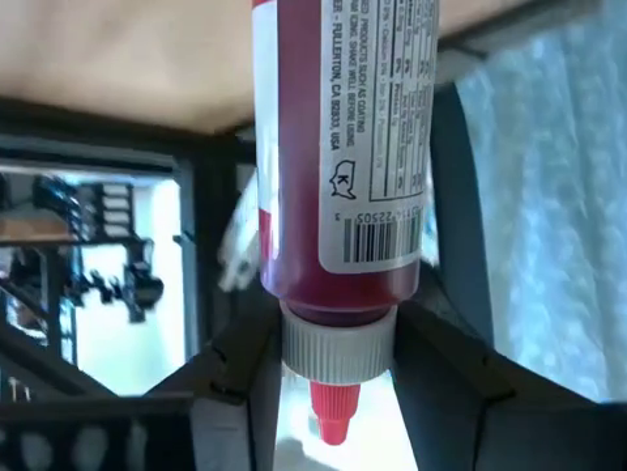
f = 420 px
Subtracting the depth of the spot at pixel column 450, row 42 from that of the spot at pixel column 71, row 389 gives 0.03 m.
The z-distance from the camera to the spot at pixel column 418, row 174 is 0.08 m.
The spot at pixel column 234, row 369 is at a depth of 0.07 m.
The distance between the lens and the spot at pixel column 533, row 287 is 1.84 m.
Looking at the spot at pixel column 609, row 62 and the spot at pixel column 291, row 63, what sits nearer the lens is the spot at pixel column 291, row 63.
In the real scene, the spot at pixel column 418, row 174 and the spot at pixel column 450, row 42 are separated by 0.13 m, point to point.
